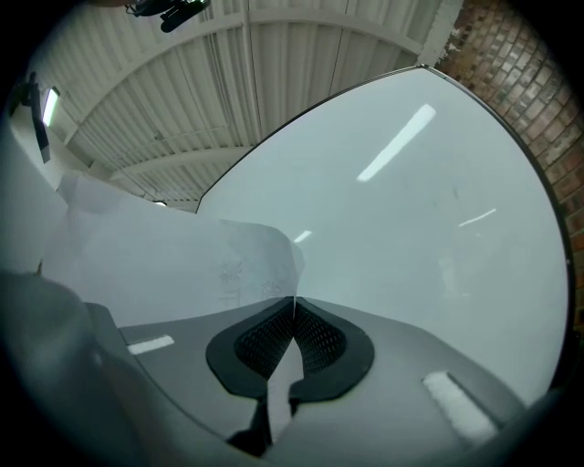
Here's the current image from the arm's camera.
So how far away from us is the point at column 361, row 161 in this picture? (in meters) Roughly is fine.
0.2 m
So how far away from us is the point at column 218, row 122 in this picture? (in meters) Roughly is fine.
1.3 m
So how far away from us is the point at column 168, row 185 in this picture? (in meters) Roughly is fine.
2.3 m
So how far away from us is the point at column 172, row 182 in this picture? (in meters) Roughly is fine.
2.3 m
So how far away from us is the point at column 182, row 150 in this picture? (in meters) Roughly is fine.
1.6 m
